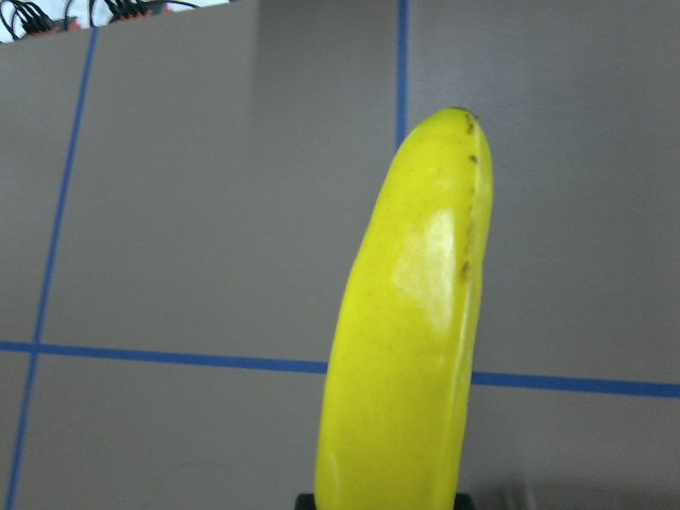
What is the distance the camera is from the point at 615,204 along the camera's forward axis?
398 millimetres

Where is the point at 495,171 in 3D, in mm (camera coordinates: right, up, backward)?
(138, 72, -434)

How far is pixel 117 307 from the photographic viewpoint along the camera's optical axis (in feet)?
1.741

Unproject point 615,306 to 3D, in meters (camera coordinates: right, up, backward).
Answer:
(0.215, -0.042, -0.382)

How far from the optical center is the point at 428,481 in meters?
0.123

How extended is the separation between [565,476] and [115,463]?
41.6 centimetres

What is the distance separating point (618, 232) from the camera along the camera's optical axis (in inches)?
15.47

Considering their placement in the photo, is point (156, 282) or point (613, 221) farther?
point (156, 282)

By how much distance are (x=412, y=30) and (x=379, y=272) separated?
0.423 metres

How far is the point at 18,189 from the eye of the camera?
61.8 cm

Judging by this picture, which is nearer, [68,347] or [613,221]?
[613,221]

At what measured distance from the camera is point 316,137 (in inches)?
19.66

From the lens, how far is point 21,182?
619mm

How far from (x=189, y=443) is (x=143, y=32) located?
0.488 metres

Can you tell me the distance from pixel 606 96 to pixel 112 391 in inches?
21.64

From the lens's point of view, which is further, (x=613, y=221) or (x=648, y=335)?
(x=613, y=221)

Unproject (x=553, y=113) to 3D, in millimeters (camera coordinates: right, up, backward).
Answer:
(187, 123, -430)

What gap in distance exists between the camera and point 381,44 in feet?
1.636

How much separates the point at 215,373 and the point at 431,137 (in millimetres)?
383

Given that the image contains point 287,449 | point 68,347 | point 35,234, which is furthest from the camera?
point 35,234

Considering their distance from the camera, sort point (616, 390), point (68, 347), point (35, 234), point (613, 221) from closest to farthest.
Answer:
point (616, 390), point (613, 221), point (68, 347), point (35, 234)

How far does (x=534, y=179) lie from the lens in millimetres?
423

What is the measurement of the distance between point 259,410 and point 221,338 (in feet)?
0.264
